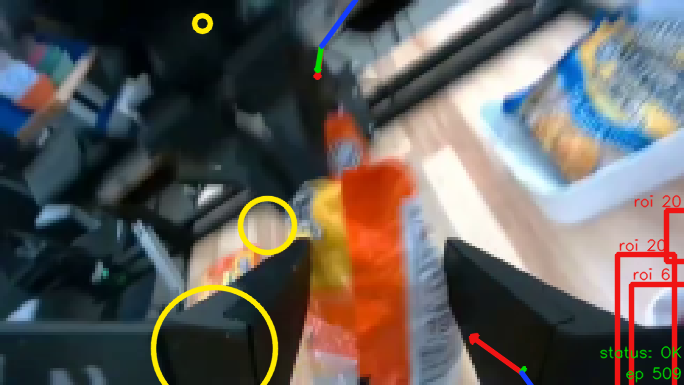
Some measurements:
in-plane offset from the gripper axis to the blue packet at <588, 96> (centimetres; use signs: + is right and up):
(20.5, 3.0)
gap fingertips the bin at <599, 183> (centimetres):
25.6
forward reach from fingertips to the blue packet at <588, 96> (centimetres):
22.1
